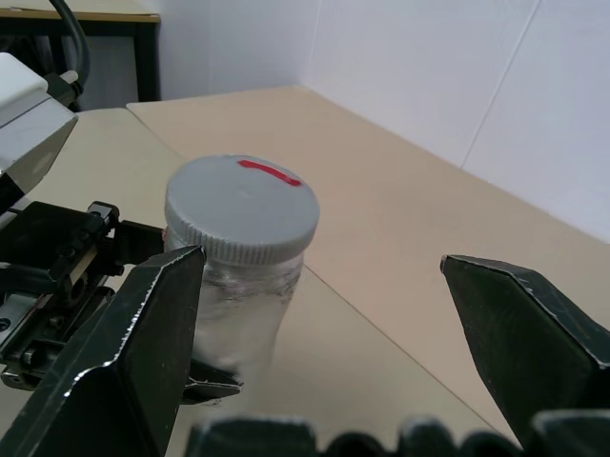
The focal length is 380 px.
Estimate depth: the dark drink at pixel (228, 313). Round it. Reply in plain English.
The camera can't see the dark drink from here.
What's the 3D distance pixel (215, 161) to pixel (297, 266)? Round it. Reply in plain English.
About 0.06 m apart.
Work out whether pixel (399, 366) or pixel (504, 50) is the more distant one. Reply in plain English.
That's pixel (504, 50).
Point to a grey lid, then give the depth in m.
(243, 206), 0.12 m
